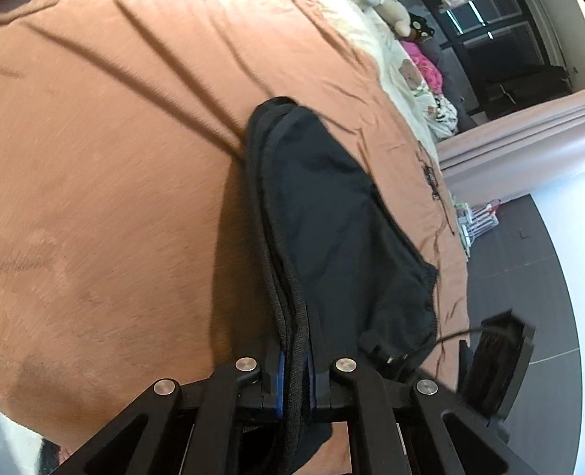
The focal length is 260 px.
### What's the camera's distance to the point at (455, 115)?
144.4cm, roughly.

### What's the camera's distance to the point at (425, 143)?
103.8cm, roughly.

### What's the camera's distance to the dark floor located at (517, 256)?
140.3cm, roughly.

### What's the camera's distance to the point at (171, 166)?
16.6cm, roughly.

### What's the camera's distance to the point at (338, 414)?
6.4cm, roughly.

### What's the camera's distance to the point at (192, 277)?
15.5cm, roughly.

